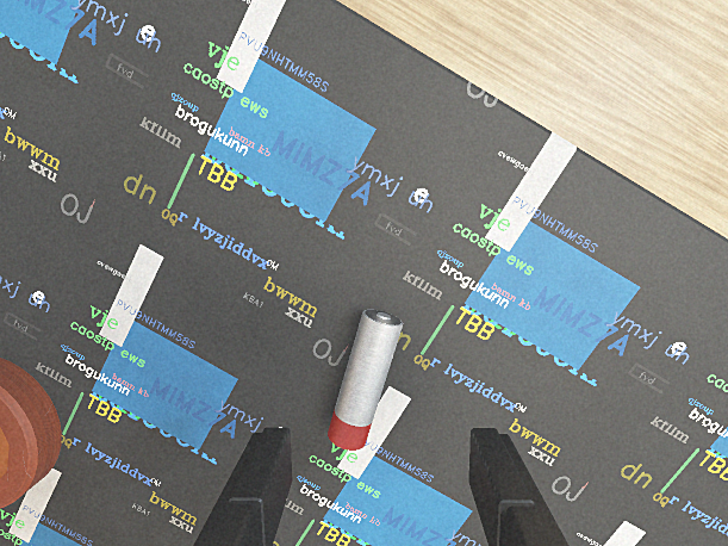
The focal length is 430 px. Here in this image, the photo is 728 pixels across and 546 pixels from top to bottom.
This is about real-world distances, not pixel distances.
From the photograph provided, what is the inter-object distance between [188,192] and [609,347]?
0.752 feet

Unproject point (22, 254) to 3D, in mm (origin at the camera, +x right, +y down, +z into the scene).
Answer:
(-184, -10, 236)

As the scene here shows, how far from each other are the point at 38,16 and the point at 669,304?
0.339 m

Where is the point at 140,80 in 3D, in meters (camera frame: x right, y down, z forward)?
(-0.109, -0.094, 0.213)

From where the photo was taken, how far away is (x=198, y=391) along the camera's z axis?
0.799 feet

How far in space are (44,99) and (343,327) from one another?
189 millimetres

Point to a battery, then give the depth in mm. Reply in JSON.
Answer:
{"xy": [364, 379], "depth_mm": 211}

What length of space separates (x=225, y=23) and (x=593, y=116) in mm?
778

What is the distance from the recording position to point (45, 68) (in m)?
0.215

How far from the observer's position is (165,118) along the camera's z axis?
21.5 cm

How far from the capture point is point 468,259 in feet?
0.711

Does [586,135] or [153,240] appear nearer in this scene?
[153,240]

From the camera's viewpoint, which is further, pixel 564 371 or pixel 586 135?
pixel 586 135

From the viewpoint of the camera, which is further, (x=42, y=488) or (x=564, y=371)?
(x=42, y=488)

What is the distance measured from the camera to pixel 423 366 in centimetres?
23.0

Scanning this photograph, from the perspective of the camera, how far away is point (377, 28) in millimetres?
200

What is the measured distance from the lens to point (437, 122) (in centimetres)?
20.5

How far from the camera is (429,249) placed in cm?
21.7
